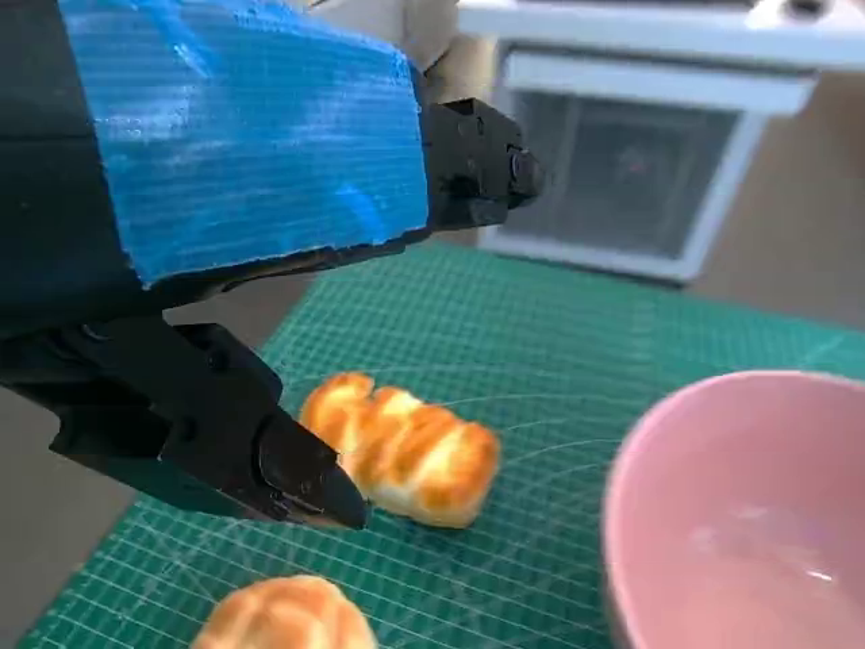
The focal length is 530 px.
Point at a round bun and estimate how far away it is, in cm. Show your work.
Location: (287, 618)
Opposite edges: (211, 611), (361, 611)
Size in the image = 361 - 211 = 150 px
Physical size ≈ 6.2 cm
Distance from the camera = focal length × physical size / size in the image = 530 × 6.2 / 150 = 21.9 cm
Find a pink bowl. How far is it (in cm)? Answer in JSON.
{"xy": [742, 507], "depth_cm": 27.1}
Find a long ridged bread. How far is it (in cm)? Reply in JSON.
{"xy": [403, 450], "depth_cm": 27.0}
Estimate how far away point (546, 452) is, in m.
0.323
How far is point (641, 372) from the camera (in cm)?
37.4
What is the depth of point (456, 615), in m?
0.253
